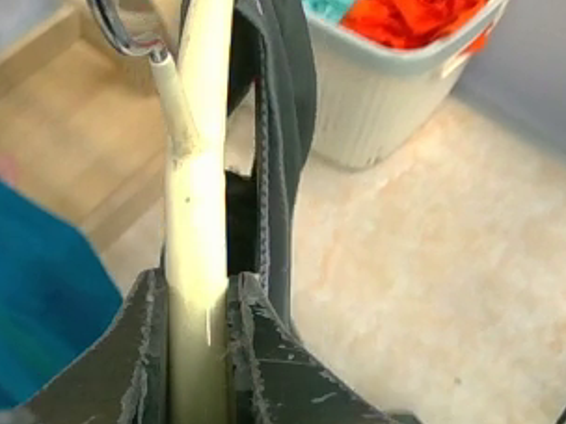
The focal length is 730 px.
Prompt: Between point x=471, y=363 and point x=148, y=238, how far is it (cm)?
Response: 33.0 cm

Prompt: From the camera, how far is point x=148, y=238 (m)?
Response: 0.724 m

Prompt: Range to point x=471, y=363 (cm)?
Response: 69.9 cm

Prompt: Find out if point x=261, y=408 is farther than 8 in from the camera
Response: nope

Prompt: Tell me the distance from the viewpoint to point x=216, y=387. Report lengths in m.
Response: 0.124 m

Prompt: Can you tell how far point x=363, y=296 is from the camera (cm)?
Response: 72.1 cm

